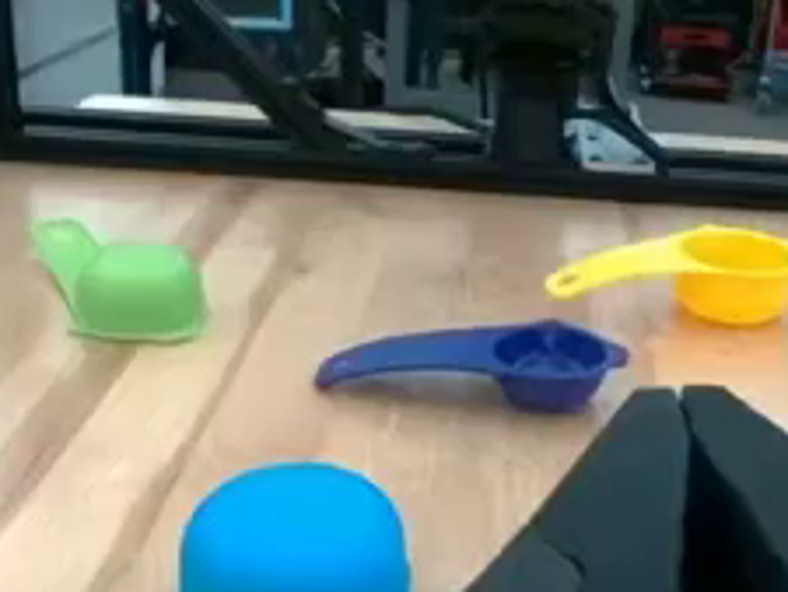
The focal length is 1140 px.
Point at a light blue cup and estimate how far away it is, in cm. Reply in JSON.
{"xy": [295, 558], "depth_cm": 31.7}
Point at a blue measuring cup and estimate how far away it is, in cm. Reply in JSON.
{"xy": [544, 359], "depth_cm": 49.0}
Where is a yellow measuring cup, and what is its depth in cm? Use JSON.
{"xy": [733, 264], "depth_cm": 59.4}
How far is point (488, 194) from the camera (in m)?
0.75
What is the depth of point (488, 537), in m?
0.40
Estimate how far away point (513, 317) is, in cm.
57.1
